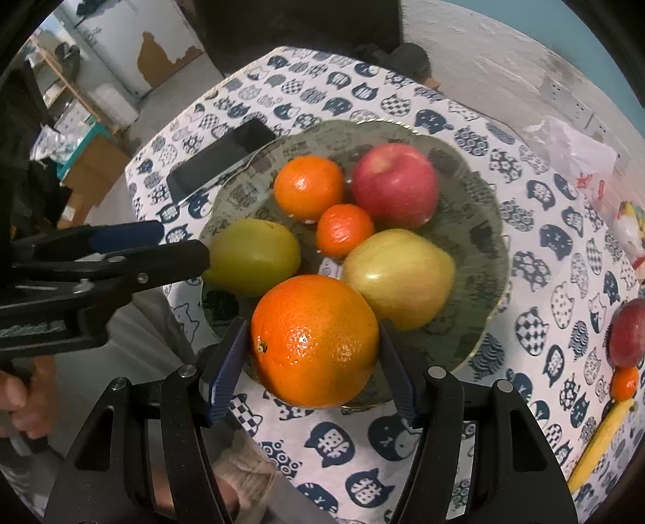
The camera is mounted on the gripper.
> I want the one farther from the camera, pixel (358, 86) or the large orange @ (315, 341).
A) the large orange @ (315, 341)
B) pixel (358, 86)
B
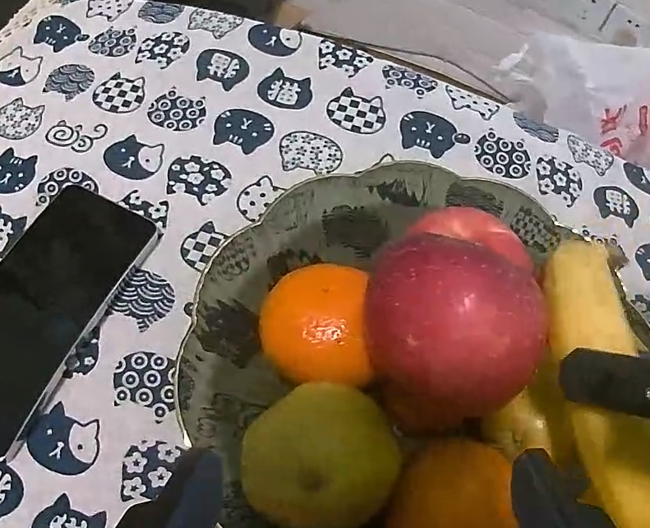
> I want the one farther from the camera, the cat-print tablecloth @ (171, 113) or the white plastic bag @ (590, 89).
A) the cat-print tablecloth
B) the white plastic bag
B
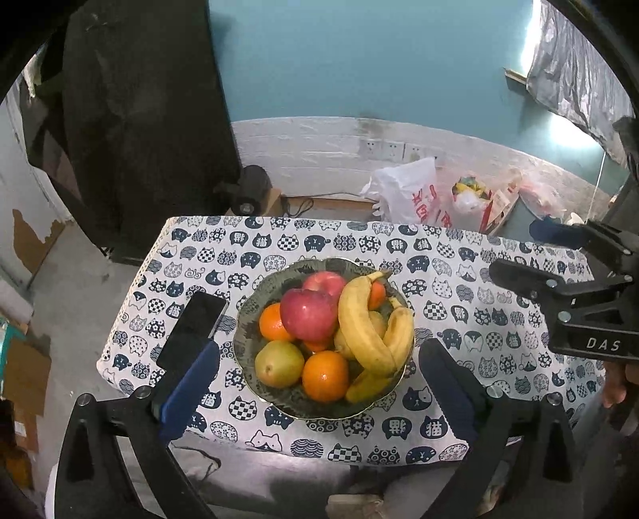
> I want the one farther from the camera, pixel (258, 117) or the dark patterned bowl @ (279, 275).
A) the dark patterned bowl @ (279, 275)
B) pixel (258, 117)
B
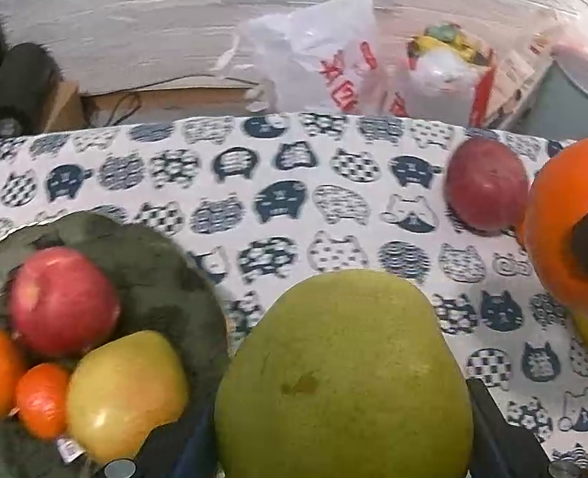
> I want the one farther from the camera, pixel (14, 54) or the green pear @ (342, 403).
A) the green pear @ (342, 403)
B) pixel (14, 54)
B
